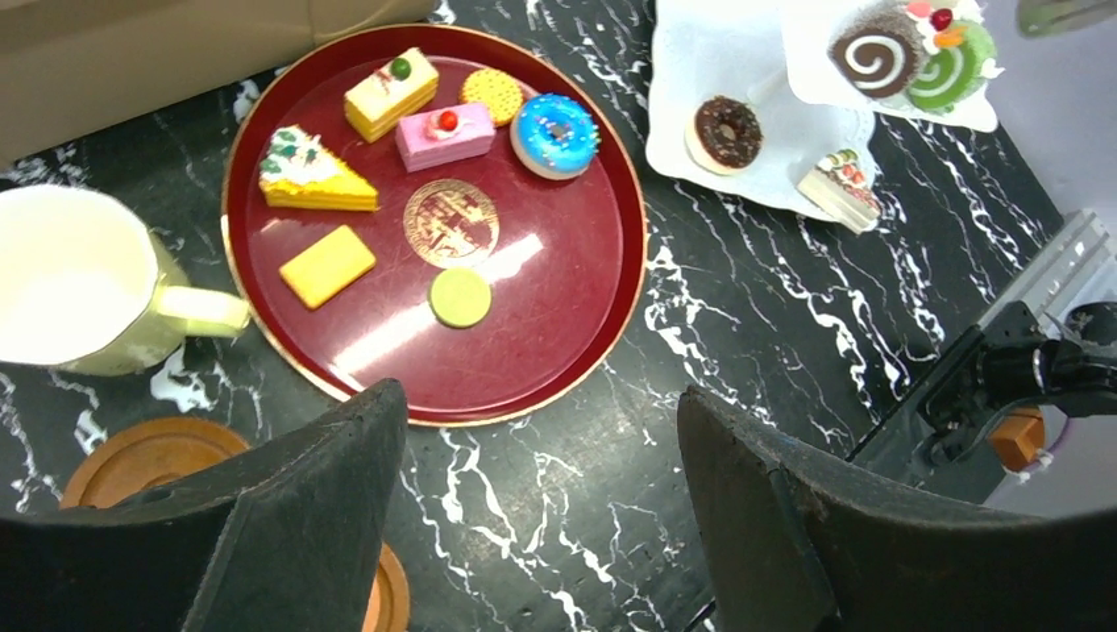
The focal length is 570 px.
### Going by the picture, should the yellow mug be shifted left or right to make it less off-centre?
right

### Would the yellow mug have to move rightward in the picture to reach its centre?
yes

